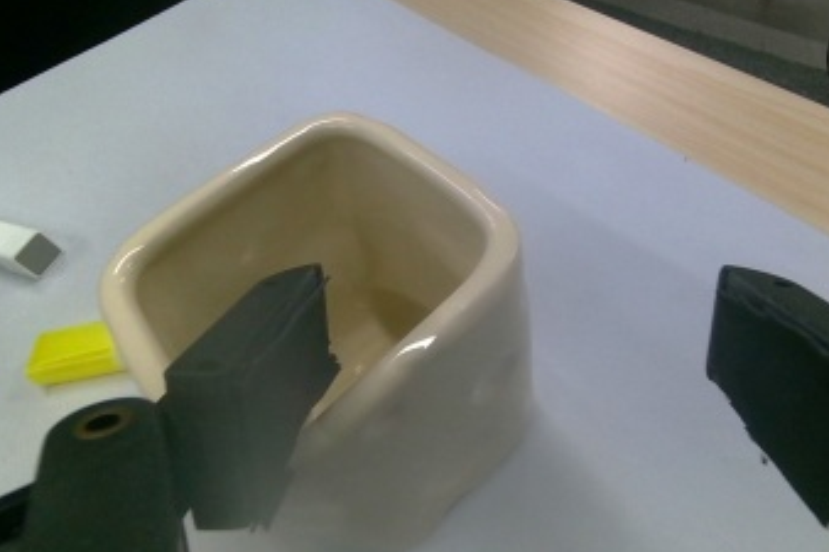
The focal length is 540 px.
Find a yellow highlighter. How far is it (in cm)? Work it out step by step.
Pixel: (72, 354)
Edge pixels: (66, 330), (76, 378)
Span in the image = sqrt((76 - 66)**2 + (378 - 330)**2) = 49 px
Physical span ~ 2.2 cm
Depth = focal length * physical span / span in the image = 540 * 2.2 / 49 = 24.2 cm
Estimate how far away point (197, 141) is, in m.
0.317
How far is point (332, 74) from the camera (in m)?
0.338
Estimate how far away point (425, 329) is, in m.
0.104
